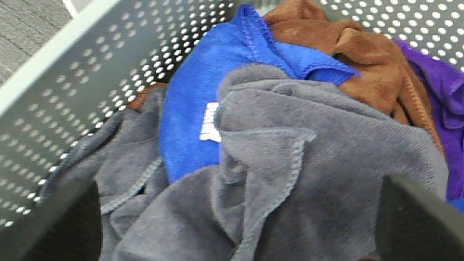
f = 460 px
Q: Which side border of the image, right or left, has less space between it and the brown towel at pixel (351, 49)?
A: Right
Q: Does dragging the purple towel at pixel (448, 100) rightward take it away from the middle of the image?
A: Yes
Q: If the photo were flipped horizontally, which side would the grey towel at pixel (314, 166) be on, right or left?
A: Left
